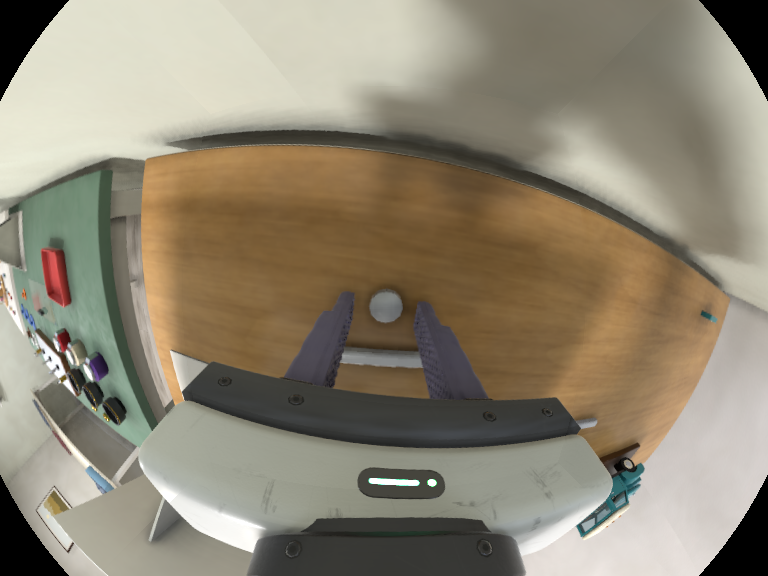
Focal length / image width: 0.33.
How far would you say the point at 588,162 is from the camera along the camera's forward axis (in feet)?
0.429

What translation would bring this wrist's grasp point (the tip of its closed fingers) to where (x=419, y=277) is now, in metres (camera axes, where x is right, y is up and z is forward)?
(0.030, 0.027, 0.010)

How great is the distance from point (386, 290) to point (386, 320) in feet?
0.083

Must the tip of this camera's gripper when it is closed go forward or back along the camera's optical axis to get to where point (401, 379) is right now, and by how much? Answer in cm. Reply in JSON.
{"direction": "forward", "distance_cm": 4.0}

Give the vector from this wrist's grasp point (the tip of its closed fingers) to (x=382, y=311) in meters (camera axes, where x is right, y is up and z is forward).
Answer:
(-0.002, -0.001, 0.004)

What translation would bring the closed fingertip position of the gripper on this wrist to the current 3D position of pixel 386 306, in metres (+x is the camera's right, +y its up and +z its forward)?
(0.001, 0.003, 0.002)

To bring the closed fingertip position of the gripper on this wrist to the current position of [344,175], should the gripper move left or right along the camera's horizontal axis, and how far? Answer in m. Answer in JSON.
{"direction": "left", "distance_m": 0.032}

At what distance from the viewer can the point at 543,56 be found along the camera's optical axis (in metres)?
0.052

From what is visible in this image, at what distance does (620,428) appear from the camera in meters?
0.305

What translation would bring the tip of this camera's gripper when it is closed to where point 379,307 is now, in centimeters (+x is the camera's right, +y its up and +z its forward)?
(-0.4, 0.2, 0.3)

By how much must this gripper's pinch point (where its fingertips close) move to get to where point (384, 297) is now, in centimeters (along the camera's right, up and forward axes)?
(0.0, 1.1, 0.2)

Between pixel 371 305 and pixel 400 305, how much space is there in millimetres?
24

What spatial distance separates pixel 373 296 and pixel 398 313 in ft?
0.083

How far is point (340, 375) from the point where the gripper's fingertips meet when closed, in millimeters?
91

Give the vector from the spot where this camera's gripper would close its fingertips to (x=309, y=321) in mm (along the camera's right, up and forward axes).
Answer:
(-69, -13, 22)

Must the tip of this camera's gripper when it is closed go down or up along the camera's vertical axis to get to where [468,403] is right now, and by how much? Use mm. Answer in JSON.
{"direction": "down", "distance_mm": 19}

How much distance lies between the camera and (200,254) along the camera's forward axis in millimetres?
210

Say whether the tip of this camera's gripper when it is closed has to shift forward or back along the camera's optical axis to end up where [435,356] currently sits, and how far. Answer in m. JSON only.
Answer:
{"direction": "back", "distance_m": 0.079}

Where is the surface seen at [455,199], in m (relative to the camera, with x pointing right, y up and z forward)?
(0.059, 0.073, 0.198)

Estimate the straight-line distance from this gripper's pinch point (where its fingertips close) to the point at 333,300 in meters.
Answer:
0.048
